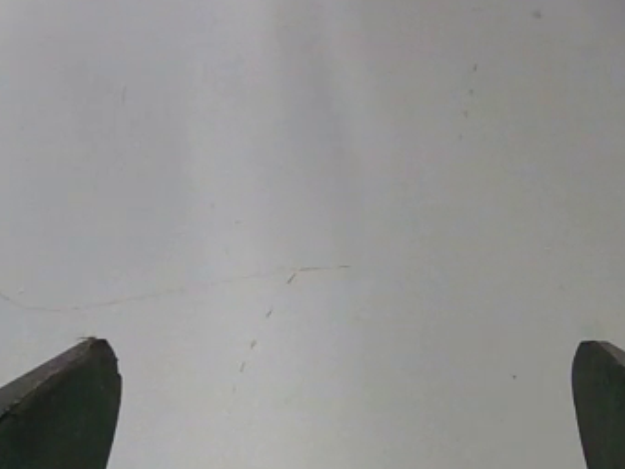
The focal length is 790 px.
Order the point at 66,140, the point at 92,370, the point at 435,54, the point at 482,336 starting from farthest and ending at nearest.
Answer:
the point at 435,54, the point at 66,140, the point at 482,336, the point at 92,370

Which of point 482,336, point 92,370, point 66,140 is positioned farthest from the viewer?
point 66,140

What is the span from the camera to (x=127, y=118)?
15.22 inches

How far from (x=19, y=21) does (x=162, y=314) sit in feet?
0.596

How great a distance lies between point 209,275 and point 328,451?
93 mm

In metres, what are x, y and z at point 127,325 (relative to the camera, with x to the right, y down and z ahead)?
(-0.077, 0.038, 0.335)

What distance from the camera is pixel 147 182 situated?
1.212ft

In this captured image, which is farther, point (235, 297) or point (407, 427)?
point (235, 297)

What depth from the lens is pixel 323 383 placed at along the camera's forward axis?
327 millimetres

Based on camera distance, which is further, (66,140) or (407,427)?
(66,140)

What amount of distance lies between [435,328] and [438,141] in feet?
0.330

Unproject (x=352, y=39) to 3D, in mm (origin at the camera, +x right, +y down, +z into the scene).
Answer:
(22, -103, 422)

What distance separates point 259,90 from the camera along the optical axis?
1.312 feet

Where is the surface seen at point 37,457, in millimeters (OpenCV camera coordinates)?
(-39, 32, 114)

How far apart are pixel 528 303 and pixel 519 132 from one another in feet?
0.312

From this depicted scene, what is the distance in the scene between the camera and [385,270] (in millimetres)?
355

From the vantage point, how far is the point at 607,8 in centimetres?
44.7

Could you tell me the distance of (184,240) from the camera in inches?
14.01

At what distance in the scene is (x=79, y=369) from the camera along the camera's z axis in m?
0.132

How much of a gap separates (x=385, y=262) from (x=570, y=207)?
0.323ft

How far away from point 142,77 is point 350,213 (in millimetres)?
126

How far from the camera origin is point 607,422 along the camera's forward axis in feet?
0.414

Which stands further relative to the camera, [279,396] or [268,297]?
[268,297]
